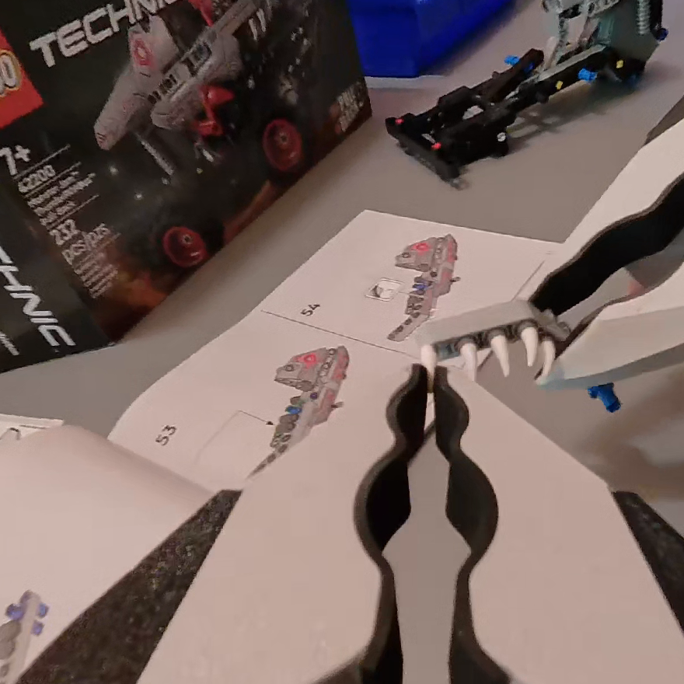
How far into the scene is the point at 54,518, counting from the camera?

About 21.6 centimetres.

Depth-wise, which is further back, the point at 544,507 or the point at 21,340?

The point at 21,340 is deeper.

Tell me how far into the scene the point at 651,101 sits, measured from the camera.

About 40.0 centimetres.

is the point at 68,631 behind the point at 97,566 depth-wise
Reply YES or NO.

NO

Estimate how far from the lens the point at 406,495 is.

The camera is 10.6 centimetres from the point at 406,495.

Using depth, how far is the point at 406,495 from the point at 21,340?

I'd say 28.1 centimetres.

